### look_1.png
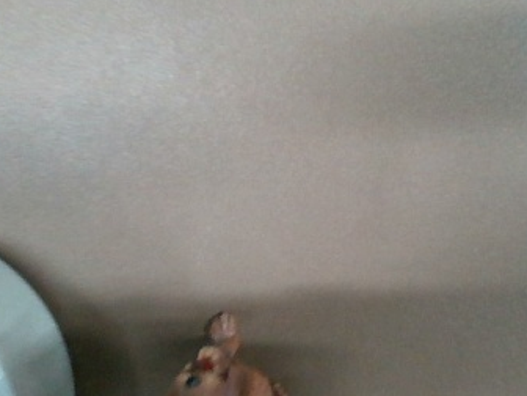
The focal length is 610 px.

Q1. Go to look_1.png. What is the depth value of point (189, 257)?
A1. Approximately 20.5 cm.

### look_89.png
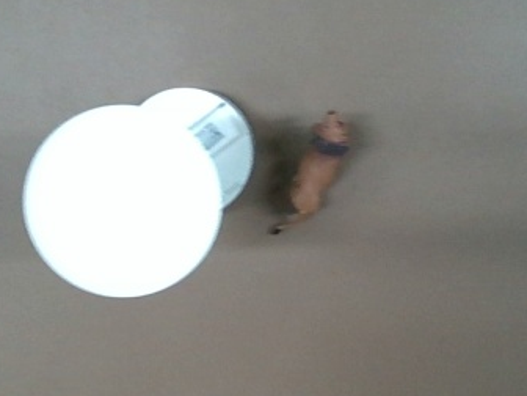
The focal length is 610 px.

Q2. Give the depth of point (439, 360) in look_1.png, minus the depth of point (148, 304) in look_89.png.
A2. -41.3 cm.

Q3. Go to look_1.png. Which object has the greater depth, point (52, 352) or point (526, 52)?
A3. Point (52, 352).

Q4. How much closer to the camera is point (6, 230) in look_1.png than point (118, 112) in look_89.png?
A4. 15.1 cm.

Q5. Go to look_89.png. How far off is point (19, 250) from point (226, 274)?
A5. Approximately 21.4 cm.

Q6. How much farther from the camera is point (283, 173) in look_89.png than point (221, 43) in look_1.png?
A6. 39.4 cm.

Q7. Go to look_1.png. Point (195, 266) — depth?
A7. Approximately 20.5 cm.

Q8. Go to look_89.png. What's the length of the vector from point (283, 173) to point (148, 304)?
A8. Approximately 19.1 cm.

